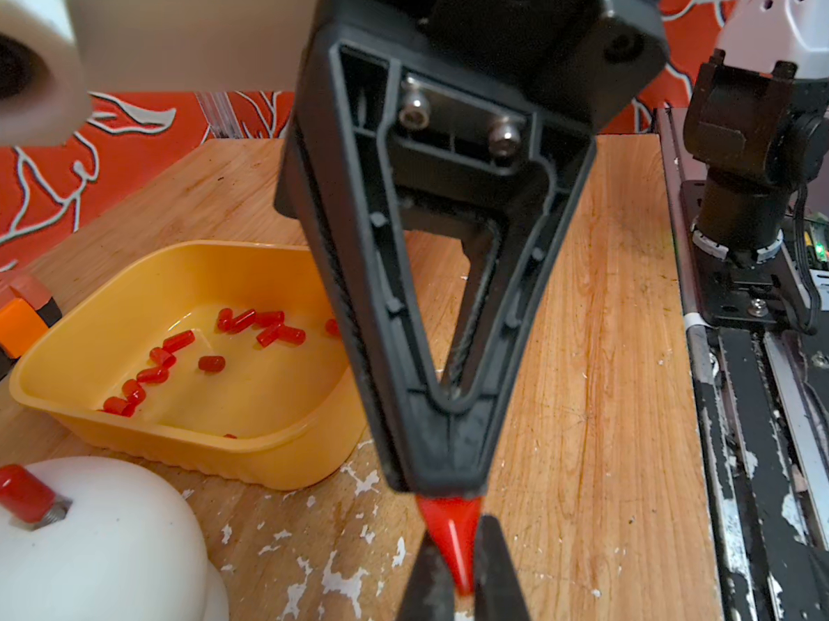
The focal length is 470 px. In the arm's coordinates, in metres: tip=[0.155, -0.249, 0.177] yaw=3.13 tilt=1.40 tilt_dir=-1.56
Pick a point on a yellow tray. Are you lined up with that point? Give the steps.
Yellow tray: at (73, 377)
Spot straight below the gripper: (460, 541)
Gap right in the picture ≈ -0.302 m
Gap up in the picture ≈ 0.186 m
Picture right, in the arm's axes = (cos(yaw), sin(yaw)) = (cos(3.13), sin(3.13)) = (-1.000, 0.012)
Picture up, in the arm's axes = (-sin(yaw), cos(yaw)) = (-0.012, -1.000)
Move = gap right · picture right + gap up · picture up = -0.302 · (-1.000, 0.012) + 0.186 · (-0.012, -1.000) = (0.300, -0.190) m
New position = tip + move = (0.155, -0.249) + (0.300, -0.190) = (0.455, -0.439) m
Length of the move = √(0.300² + (-0.190)²) = 0.355 m
Lined up (within 0.02 m)? 0.355 ≥ 0.02, so no
